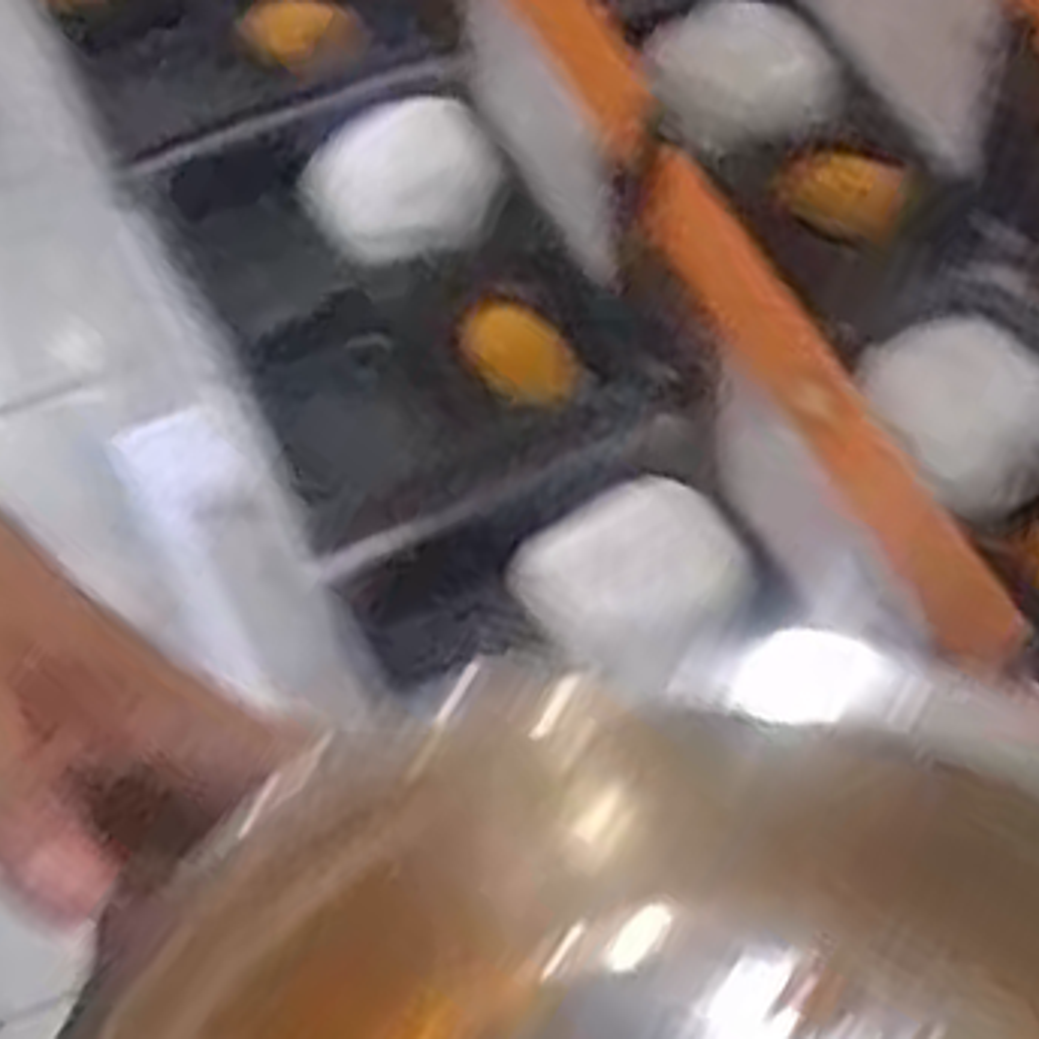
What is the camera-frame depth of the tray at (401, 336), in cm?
91.0
